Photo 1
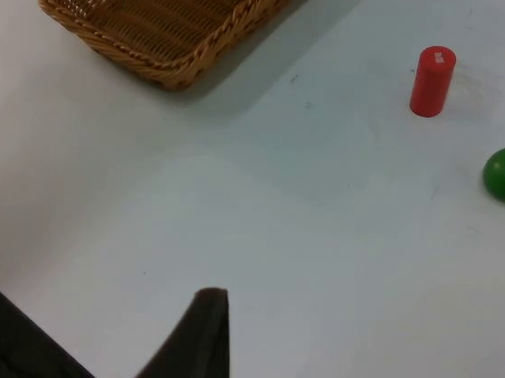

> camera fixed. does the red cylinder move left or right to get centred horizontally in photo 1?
Left
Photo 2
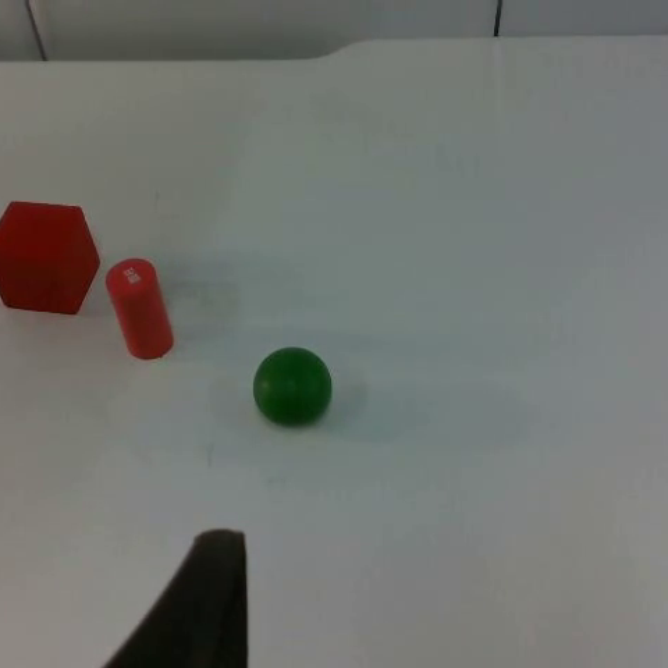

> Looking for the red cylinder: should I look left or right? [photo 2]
Left
